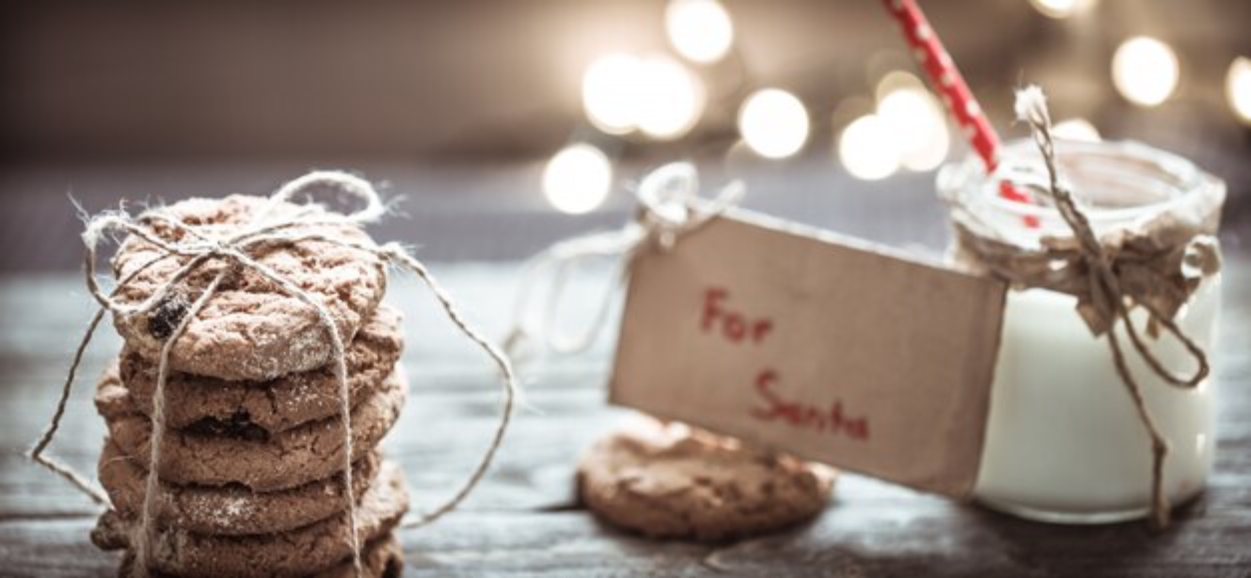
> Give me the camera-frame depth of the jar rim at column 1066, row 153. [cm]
Approximately 60.4 cm.
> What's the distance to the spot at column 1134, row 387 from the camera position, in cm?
I'd estimate 55.7 cm.
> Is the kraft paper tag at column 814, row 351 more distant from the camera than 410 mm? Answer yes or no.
yes
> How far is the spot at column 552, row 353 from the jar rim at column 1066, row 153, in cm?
Roughly 17.0 cm.
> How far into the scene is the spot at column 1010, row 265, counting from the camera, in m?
0.565 m or so.
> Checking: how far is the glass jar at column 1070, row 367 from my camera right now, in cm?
Its depth is about 56.6 cm.
